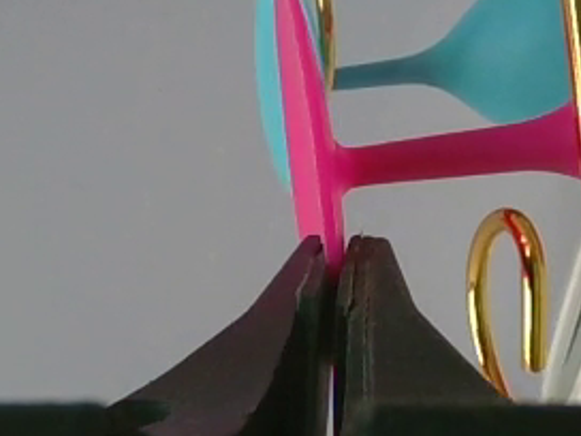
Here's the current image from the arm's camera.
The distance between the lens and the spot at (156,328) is 56.3cm.
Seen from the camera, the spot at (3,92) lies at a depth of 44.0cm.
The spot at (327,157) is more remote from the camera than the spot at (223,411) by 6.8cm.
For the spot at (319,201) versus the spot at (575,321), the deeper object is the spot at (575,321).
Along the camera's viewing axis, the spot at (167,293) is 54.7cm out.
